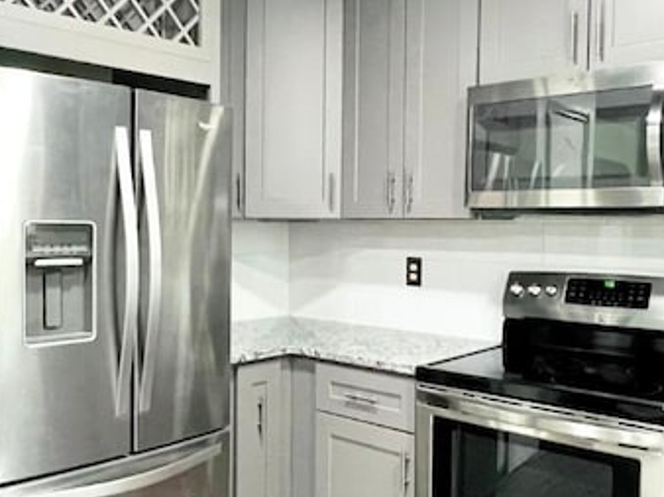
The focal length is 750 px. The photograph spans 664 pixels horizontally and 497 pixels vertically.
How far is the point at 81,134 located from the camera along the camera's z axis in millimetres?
1856

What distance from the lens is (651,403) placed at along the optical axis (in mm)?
2054

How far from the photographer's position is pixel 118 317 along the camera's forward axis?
195cm

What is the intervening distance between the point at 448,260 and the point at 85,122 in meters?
1.69

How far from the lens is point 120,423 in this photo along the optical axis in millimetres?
1966

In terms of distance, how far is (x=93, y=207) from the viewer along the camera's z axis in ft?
6.20

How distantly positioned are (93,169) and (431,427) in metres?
1.36

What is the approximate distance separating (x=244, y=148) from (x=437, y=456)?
1.38 meters

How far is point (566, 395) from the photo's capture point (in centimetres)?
218

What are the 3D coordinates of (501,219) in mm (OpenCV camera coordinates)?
(614, -104, 2898)

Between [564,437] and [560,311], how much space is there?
2.13 feet

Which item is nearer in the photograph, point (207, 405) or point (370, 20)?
point (207, 405)

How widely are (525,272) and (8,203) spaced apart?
73.5 inches

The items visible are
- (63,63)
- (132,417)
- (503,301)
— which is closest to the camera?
(132,417)

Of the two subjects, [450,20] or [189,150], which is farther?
[450,20]

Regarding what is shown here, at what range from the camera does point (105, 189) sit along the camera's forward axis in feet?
6.28

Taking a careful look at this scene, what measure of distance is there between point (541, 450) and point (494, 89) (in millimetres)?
1185

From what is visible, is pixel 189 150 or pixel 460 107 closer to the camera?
pixel 189 150

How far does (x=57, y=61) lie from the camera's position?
2423 mm

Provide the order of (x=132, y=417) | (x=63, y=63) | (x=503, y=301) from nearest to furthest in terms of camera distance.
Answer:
(x=132, y=417), (x=63, y=63), (x=503, y=301)

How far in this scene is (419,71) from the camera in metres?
2.86

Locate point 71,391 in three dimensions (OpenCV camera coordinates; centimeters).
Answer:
(-67, 37, 185)

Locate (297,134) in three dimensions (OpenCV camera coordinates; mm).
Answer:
(-143, -449, 3013)
